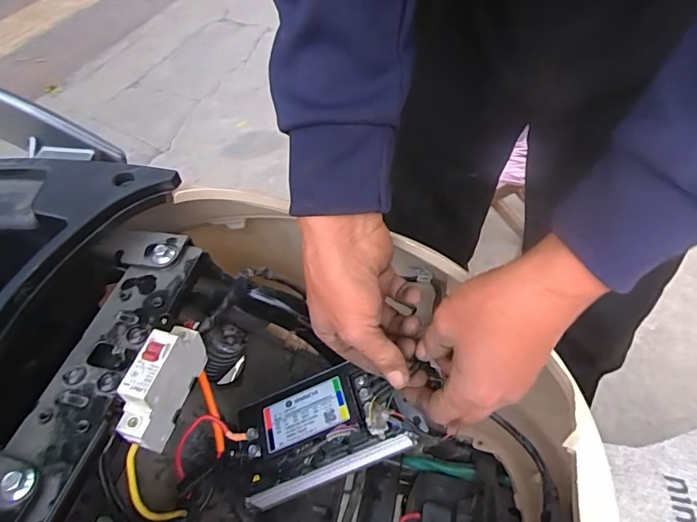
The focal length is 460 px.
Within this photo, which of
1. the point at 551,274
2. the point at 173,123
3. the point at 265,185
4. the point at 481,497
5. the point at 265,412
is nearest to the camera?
the point at 551,274

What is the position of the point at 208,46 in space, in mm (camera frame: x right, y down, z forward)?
(-651, -995, 2116)

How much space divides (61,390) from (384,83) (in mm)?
275

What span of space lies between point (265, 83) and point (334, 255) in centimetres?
194.6

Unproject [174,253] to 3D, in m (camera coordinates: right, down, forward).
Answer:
(-0.131, -0.006, 0.344)

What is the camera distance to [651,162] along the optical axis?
231 mm

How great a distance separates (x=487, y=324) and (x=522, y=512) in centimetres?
32.6

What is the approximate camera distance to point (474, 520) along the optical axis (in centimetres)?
49.1

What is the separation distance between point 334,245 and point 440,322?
0.085 meters

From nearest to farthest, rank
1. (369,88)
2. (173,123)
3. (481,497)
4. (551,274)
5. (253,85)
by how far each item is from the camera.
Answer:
(551,274)
(369,88)
(481,497)
(173,123)
(253,85)

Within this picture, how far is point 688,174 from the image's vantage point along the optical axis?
0.708 ft

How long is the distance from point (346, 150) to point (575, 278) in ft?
0.497

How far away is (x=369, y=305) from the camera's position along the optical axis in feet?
1.001

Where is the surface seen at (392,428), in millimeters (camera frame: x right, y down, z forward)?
(35, 136, 375)

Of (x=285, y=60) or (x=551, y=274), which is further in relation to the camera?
(x=285, y=60)

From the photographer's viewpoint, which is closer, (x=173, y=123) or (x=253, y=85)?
(x=173, y=123)

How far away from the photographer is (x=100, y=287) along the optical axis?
354mm

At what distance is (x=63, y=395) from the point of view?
0.916 feet

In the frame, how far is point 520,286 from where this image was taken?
26.4 centimetres

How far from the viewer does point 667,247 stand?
23.8cm

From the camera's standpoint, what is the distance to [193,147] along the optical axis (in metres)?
1.616

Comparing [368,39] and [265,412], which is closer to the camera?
[368,39]

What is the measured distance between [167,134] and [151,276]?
1.525m
